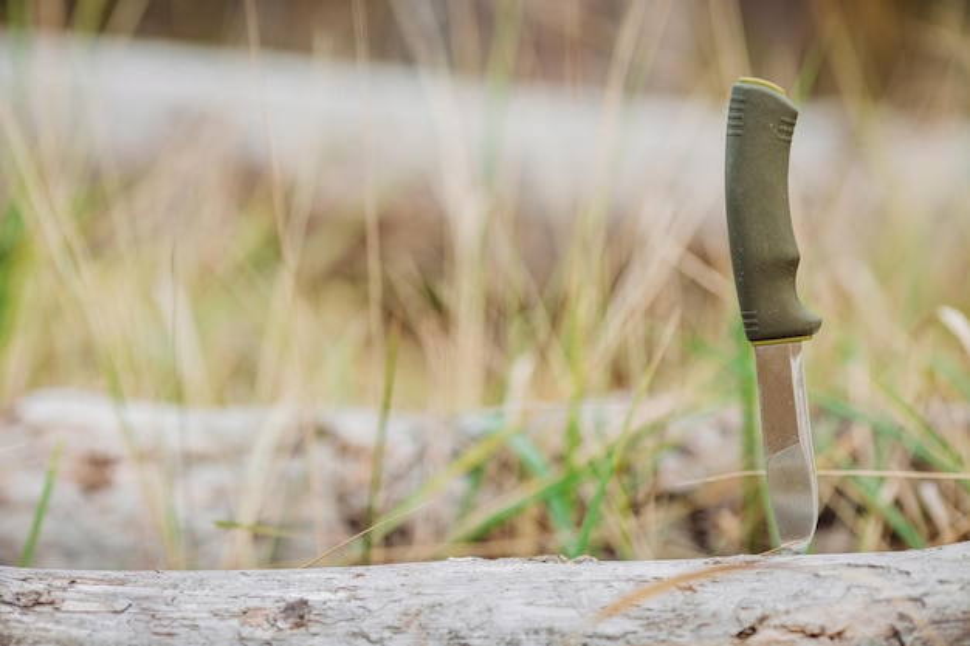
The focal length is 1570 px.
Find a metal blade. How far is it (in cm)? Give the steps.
Position in the image: (787, 443)
Edges: (777, 344), (798, 552)
Span in pixels = sqrt((798 - 777)^2 + (552 - 344)^2) = 209 px
Real span: about 9.4 cm
Distance = focal length * real span / span in pixels = 1570 * 9.4 / 209 = 70.6 cm
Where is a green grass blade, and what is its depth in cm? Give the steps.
Position in the image: (42, 507)
Edges: (24, 566), (59, 440)
Span in pixels = sqrt((59 - 24)^2 + (566 - 440)^2) = 131 px
Real span: about 6.9 cm
Distance = focal length * real span / span in pixels = 1570 * 6.9 / 131 = 82.7 cm
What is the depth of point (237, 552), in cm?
93.8
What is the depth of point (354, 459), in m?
1.01
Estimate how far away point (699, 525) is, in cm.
97.2
